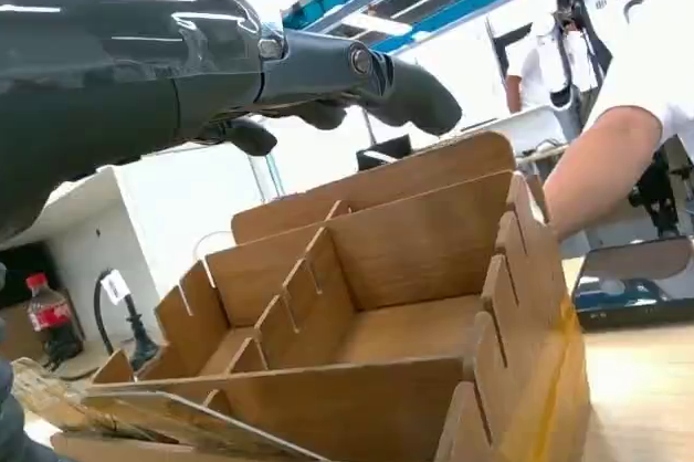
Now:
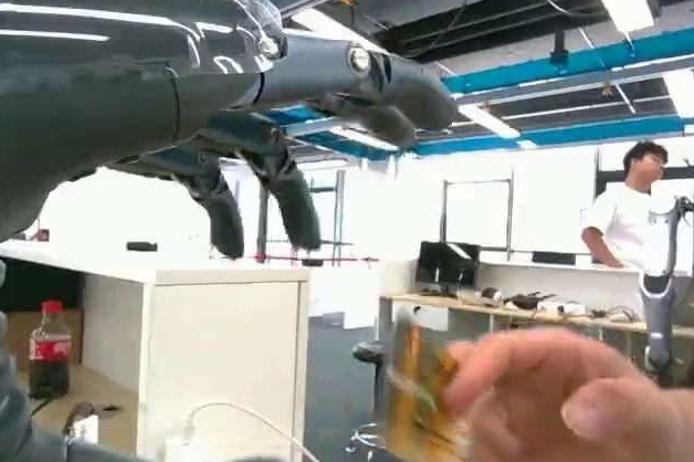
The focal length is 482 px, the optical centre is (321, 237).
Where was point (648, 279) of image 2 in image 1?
[554, 96]
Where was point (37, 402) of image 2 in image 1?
[59, 362]
